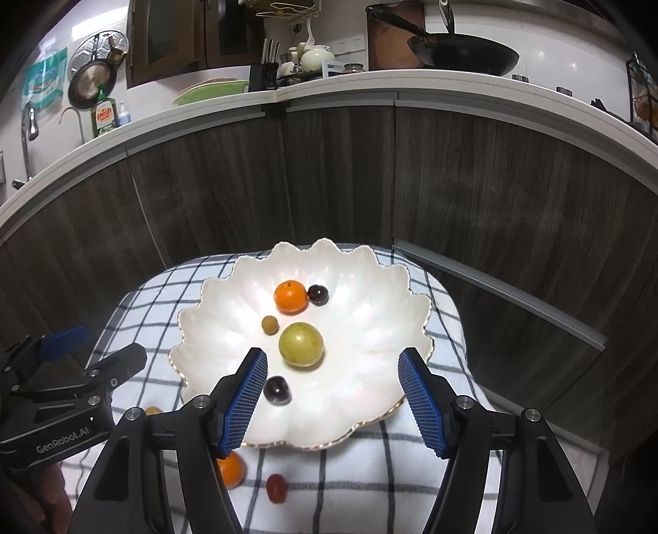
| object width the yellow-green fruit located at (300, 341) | 4.7 cm |
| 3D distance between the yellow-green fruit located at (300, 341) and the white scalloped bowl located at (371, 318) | 10.6 cm |
